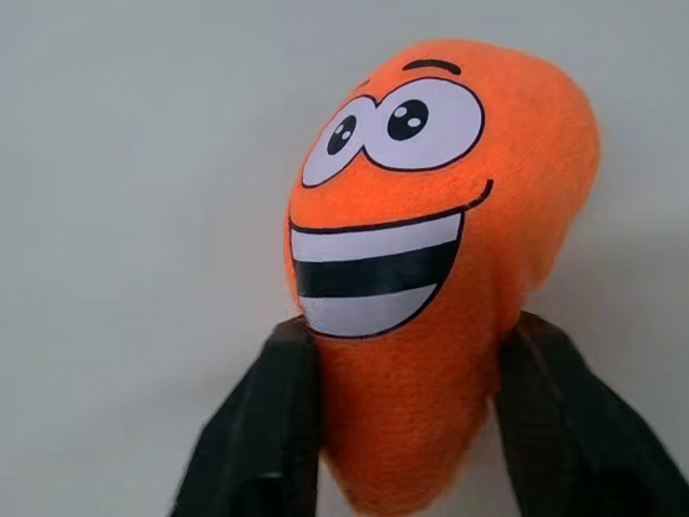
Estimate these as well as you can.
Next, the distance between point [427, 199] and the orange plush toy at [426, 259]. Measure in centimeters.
They're about 1.2 centimeters apart.
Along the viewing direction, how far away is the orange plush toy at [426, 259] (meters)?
I'd estimate 0.075 meters.
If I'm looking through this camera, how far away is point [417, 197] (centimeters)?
About 8.2 centimeters from the camera.
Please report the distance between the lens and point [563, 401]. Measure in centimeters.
Point [563, 401] sits about 6.5 centimeters away.
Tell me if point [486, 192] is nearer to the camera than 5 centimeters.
No.
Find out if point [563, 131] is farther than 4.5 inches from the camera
No.
